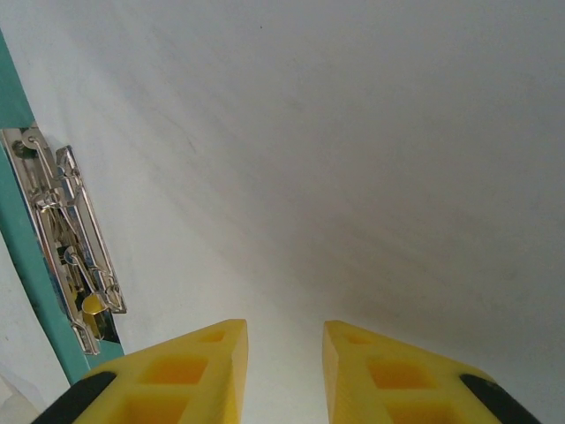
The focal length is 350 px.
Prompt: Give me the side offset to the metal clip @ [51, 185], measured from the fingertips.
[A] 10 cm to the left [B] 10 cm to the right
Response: [A] 10 cm to the left

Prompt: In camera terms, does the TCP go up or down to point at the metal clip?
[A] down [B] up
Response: [B] up

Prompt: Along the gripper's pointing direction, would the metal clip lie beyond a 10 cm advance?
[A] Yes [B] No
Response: [B] No

